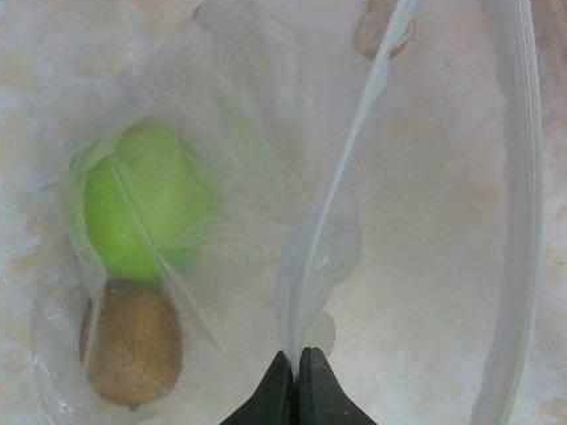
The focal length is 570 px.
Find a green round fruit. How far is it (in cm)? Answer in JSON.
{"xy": [145, 197], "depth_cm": 28.7}
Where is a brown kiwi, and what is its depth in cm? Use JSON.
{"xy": [131, 343], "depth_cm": 30.3}
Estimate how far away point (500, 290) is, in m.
0.41
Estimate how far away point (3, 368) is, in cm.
31.3
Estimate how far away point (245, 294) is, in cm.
35.4
